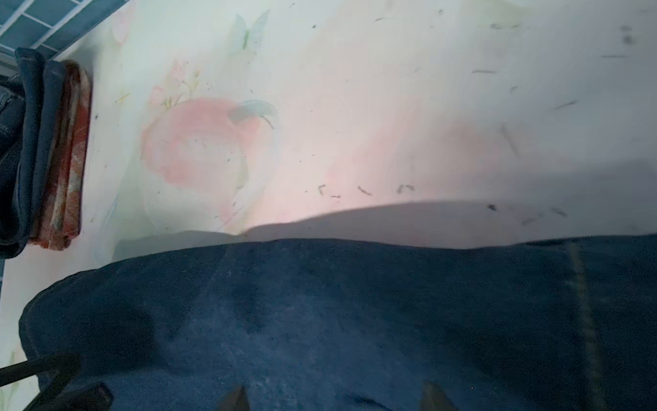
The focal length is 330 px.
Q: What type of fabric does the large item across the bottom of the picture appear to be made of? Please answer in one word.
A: Denim
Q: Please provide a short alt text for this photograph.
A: A dark blue garment lies on a pale, floral-patterned surface beside a small group of folded fabrics.
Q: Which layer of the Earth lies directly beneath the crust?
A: The mantle
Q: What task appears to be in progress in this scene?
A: Handling or folding clothes
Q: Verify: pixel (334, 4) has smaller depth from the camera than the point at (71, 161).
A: Yes.
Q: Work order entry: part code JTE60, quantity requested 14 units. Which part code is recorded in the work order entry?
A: JTE60
